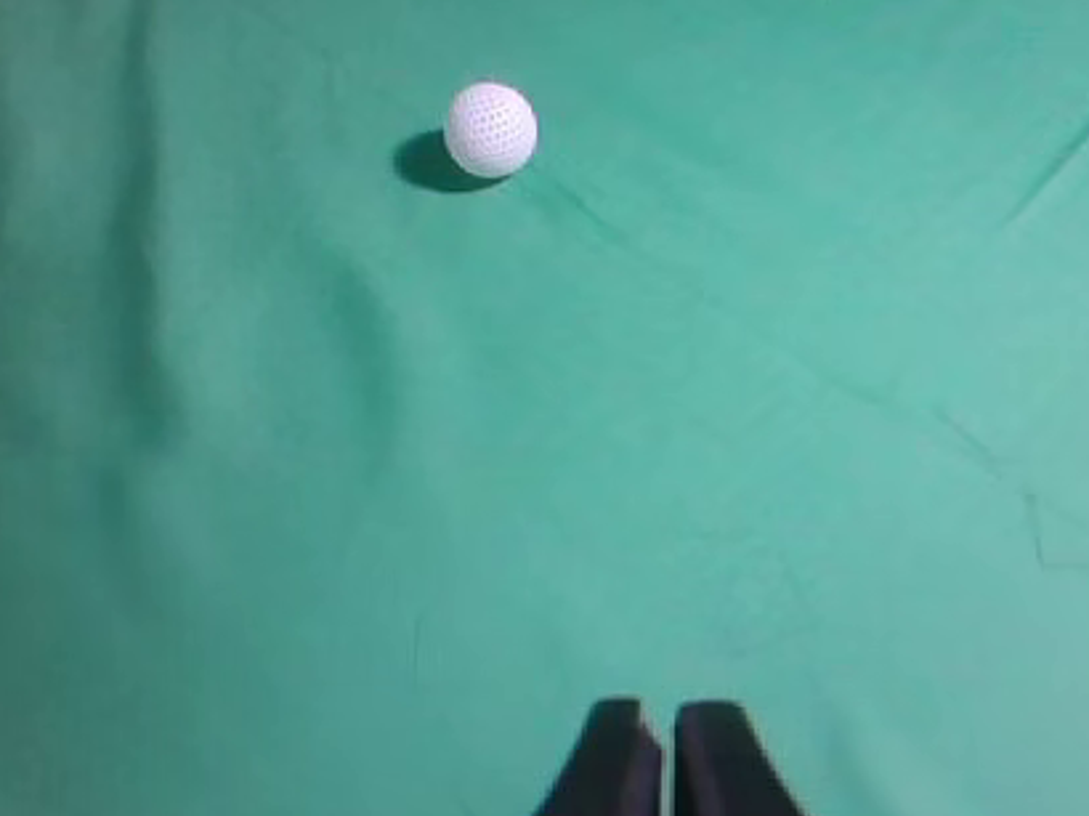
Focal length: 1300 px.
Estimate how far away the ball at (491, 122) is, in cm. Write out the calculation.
Actual size ≈ 3.9 cm
Endpoints: (491, 83), (491, 176)
Size in pixels = 176 - 83 = 93 px
Depth = focal length × actual size / size in pixels = 1300 × 3.9 / 93 = 54.5 cm
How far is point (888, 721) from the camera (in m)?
0.42
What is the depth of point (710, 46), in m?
0.63
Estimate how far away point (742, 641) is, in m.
0.44
